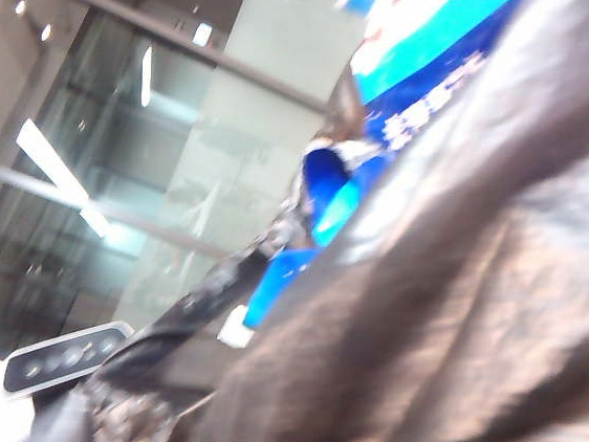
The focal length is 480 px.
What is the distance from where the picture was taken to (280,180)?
2.811 metres

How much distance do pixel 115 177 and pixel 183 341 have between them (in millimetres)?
2826

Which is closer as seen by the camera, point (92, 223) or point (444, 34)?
point (444, 34)

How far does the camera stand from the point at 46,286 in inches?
111.22

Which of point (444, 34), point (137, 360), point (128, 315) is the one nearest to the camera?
point (444, 34)

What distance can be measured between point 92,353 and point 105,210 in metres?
2.556

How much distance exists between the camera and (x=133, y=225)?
2.642 m

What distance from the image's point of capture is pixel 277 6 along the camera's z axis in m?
2.916

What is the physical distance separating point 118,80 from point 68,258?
1118 millimetres

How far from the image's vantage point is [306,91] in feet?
9.492

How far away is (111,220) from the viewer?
2651 millimetres

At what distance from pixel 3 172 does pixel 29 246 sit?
0.483 metres

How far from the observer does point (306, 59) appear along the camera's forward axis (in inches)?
114.98

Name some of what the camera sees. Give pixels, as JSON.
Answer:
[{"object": "bag", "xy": [456, 311]}]

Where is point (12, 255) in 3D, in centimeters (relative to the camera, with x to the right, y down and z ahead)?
(-165.4, 19.9, 281.0)

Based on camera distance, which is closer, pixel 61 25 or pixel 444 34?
pixel 444 34

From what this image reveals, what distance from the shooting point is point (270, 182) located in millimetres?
2796

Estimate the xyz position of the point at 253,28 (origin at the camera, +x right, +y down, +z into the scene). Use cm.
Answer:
(-24.9, -115.9, 286.3)
